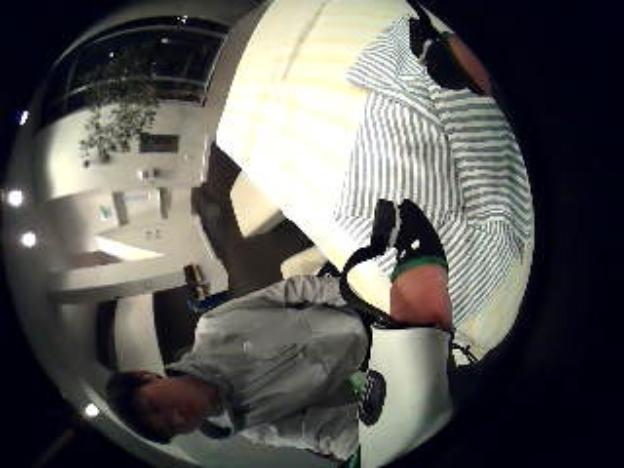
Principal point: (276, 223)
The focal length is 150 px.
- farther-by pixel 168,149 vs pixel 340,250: 1.9 meters.
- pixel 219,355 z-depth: 0.3 meters.
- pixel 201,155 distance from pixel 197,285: 2.5 meters.
